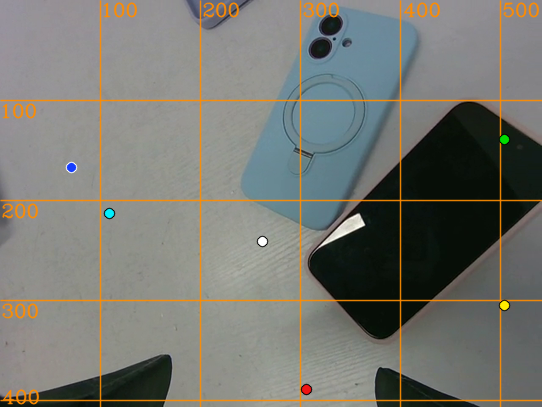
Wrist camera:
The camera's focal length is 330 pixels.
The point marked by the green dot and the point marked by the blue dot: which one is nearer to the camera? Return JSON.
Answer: {"value": "point marked by the green dot"}
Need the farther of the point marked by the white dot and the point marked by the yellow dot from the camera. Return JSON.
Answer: {"value": "point marked by the white dot"}
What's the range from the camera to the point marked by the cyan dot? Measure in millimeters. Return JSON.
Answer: {"value_mm": 287}
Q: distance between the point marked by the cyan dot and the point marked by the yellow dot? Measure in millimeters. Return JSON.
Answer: {"value_mm": 292}
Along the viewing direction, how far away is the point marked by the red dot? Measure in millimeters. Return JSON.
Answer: {"value_mm": 230}
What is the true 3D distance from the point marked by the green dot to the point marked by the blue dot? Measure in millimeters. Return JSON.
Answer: {"value_mm": 329}
